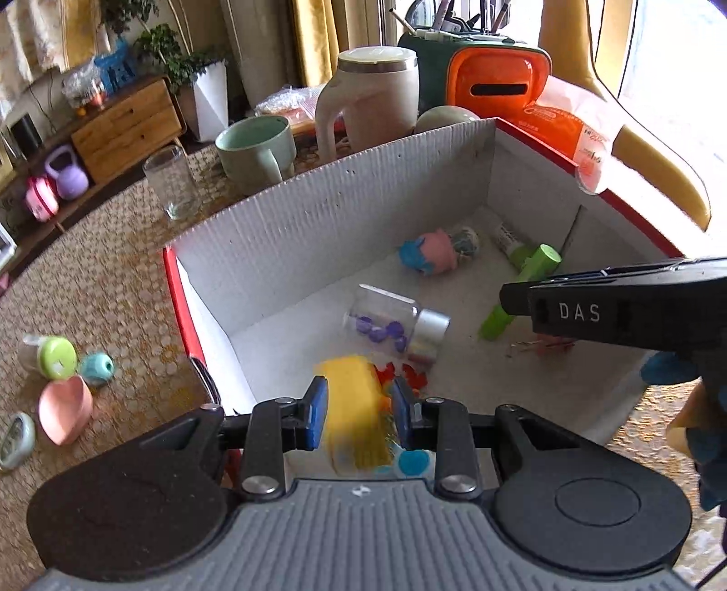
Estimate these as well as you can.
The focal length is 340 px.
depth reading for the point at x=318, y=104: 31.4 cm
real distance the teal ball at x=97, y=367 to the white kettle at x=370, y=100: 37.2 cm
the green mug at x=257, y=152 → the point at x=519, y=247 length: 26.4 cm
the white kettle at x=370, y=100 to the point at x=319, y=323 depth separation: 5.0 cm
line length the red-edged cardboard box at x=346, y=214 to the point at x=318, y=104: 16.7 cm
